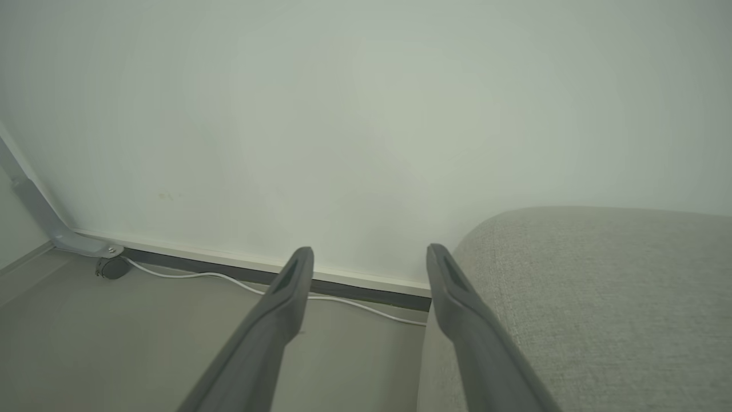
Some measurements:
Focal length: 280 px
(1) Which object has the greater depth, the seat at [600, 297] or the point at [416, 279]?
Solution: The point at [416, 279].
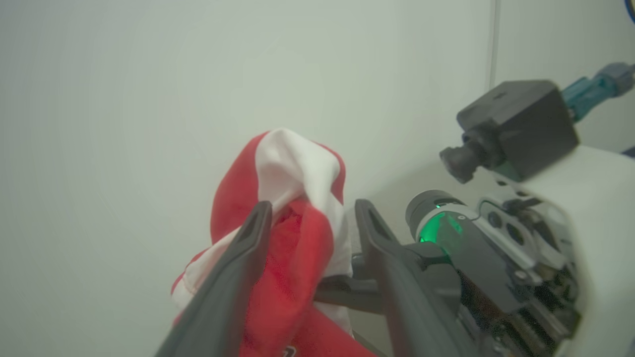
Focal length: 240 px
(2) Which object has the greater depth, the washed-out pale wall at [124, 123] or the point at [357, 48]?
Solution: The point at [357, 48].
